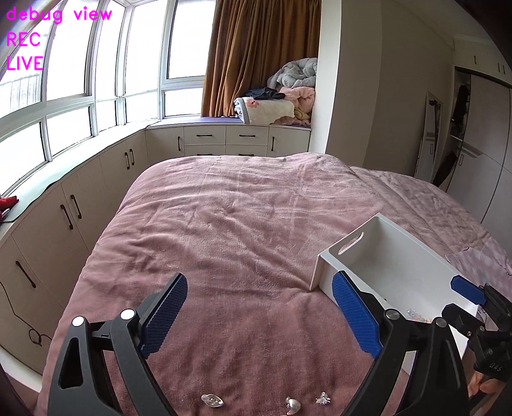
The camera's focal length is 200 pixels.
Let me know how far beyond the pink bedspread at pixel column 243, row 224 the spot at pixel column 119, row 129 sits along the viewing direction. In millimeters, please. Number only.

905

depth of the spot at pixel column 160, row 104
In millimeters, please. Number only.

1720

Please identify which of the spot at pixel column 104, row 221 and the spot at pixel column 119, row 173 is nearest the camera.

spot at pixel column 104, row 221

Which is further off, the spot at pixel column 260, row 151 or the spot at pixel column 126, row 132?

spot at pixel column 260, row 151

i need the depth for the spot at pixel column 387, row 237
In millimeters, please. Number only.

334

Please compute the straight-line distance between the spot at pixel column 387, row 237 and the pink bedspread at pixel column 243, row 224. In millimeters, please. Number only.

316

